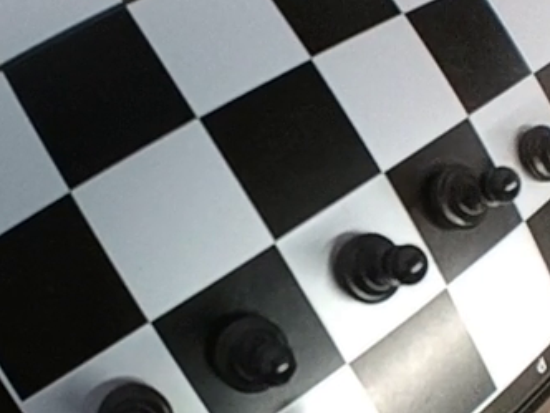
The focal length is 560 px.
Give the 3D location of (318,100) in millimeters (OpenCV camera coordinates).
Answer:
(10, -25, 128)

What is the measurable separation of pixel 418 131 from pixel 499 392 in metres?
0.069

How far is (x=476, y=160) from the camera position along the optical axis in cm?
13.8

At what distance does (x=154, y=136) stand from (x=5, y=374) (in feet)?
0.191

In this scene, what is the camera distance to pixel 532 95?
148mm

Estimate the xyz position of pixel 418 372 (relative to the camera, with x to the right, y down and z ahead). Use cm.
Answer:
(3.4, 3.8, 12.4)

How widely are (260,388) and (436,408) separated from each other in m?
0.046

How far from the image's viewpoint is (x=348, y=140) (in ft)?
0.421

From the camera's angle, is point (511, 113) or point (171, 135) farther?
point (511, 113)

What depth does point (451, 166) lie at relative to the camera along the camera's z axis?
13.1 centimetres

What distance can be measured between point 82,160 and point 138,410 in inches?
2.05

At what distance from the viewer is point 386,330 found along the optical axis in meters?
0.124

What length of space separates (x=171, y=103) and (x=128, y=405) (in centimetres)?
6.3

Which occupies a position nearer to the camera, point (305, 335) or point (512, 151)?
point (305, 335)

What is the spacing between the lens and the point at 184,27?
12.2cm

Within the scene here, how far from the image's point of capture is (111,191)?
4.38 inches

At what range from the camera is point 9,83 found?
0.356 ft

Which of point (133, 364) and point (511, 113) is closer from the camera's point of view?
point (133, 364)

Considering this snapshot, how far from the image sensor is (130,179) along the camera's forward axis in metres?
0.113

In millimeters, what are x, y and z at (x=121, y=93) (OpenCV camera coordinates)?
(-32, -24, 115)

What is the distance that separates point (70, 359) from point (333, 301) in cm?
5.7
